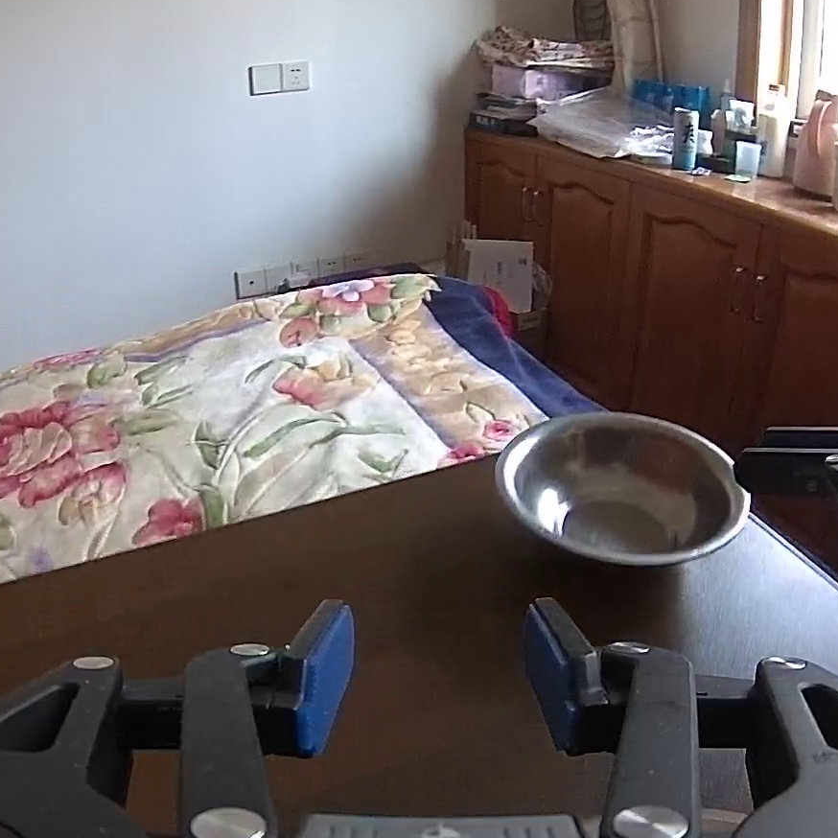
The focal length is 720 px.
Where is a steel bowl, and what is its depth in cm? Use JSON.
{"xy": [626, 490], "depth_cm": 41.2}
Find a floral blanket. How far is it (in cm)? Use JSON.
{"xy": [290, 399], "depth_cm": 107.3}
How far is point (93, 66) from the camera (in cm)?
153.0
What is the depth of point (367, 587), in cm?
35.5
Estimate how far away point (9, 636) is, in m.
0.311
